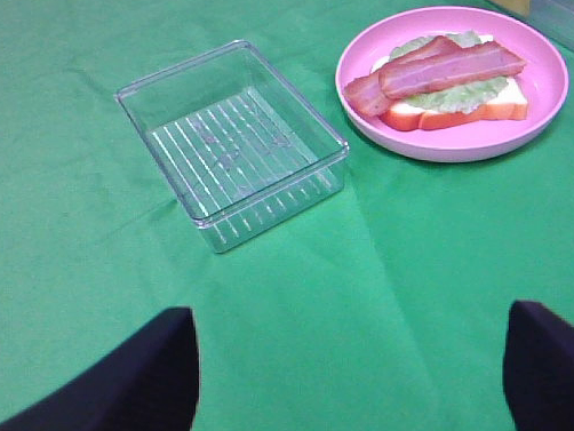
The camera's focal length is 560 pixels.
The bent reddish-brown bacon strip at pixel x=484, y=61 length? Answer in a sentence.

I make the bent reddish-brown bacon strip at pixel x=484, y=61 about 133 millimeters.

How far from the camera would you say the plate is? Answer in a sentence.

The depth is 501 millimeters.

